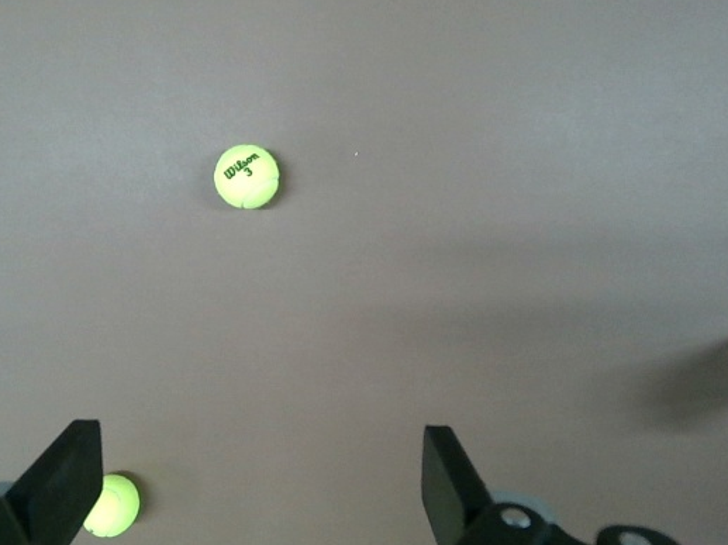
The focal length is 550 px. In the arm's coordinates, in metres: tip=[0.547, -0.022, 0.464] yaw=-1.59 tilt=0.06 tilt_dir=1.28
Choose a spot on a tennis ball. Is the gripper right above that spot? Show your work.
Tennis ball: at (247, 173)
Going straight down, the gripper lands at: (310, 273)
Gap right in the picture ≈ -0.061 m
Gap up in the picture ≈ 0.112 m
Picture right, in the arm's axes = (cos(yaw), sin(yaw)) = (cos(-1.59), sin(-1.59)) = (-0.019, -1.000)
Picture up, in the arm's axes = (-sin(yaw), cos(yaw)) = (1.000, -0.019)
Move = gap right × picture right + gap up × picture up = -0.061 × (-0.019, -1.000) + 0.112 × (1.000, -0.019) = (0.113, 0.059) m
Target = tip + move = (0.547, -0.022) + (0.113, 0.059) = (0.660, 0.037) m
Length of the move = √(0.113² + 0.059²) = 0.127 m
Lined up (within 0.02 m)? 0.127 ≥ 0.02, so no
